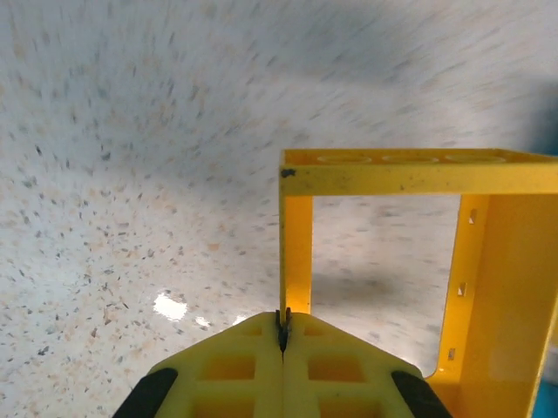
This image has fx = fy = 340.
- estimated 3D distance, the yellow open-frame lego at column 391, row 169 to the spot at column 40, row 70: 0.147 meters
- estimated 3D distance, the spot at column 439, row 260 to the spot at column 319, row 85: 0.094 meters
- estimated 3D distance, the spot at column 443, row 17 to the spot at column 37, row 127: 0.173 meters
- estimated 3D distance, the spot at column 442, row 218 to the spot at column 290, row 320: 0.099 meters
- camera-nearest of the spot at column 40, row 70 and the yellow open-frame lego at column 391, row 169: The yellow open-frame lego at column 391, row 169
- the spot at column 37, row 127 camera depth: 0.141 meters
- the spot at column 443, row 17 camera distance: 0.135 meters
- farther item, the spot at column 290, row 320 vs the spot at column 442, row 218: The spot at column 442, row 218
